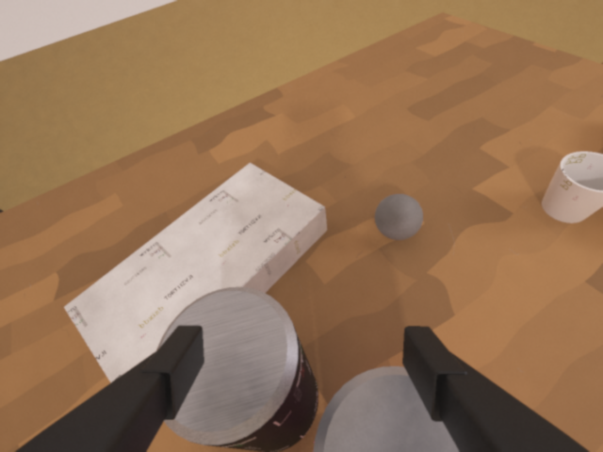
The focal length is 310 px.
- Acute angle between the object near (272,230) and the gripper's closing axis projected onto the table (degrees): 48°
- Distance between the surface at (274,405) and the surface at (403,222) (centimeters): 19.1cm
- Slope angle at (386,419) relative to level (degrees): 0°
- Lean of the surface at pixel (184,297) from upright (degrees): 90°
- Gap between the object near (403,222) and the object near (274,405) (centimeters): 12.8cm
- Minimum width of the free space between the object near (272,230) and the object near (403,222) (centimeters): 4.6cm
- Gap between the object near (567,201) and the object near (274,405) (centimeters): 25.7cm
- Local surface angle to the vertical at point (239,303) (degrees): 90°
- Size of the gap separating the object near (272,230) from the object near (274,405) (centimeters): 3.3cm
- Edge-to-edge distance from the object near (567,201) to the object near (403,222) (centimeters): 11.6cm
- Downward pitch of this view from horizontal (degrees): 53°
